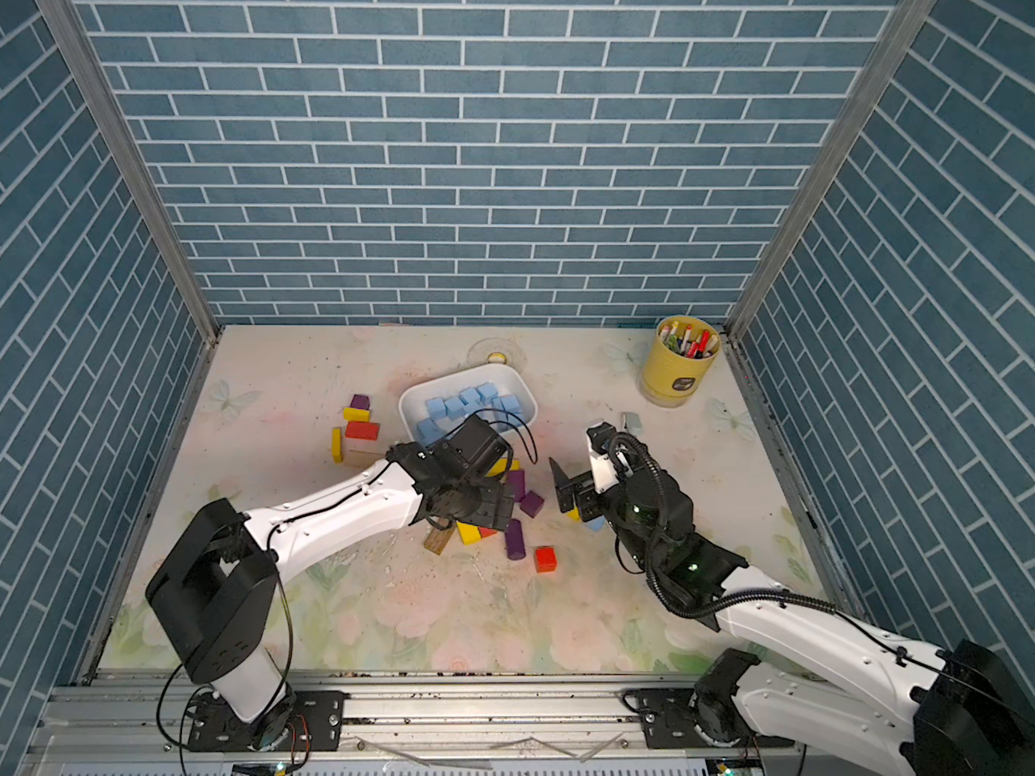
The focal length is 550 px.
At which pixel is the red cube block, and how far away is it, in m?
(545, 556), 0.881 m
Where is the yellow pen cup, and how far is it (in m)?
(684, 347), 1.068 m
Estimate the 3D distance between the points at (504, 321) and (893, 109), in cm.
74.5
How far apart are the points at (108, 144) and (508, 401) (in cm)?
81.7
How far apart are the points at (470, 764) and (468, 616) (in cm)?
18.7
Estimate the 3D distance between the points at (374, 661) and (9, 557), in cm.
49.5
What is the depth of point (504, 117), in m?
0.905
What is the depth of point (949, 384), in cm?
73.4
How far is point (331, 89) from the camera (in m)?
0.873
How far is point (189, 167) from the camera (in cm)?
96.0
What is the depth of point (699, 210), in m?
1.047
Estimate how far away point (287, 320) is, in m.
1.262
